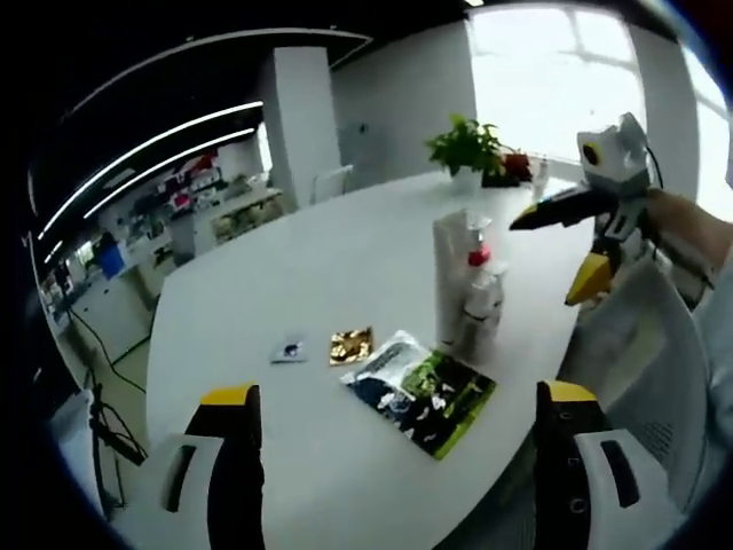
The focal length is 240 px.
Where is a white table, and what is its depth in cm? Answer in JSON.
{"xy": [309, 264], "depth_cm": 57.6}
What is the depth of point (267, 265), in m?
0.61
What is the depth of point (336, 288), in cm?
47.0
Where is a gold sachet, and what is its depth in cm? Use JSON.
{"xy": [351, 344], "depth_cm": 34.0}
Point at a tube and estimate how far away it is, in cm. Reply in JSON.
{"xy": [451, 270], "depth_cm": 22.7}
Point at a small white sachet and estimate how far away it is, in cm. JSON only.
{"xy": [289, 350], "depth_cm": 33.9}
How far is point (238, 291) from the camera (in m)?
0.51
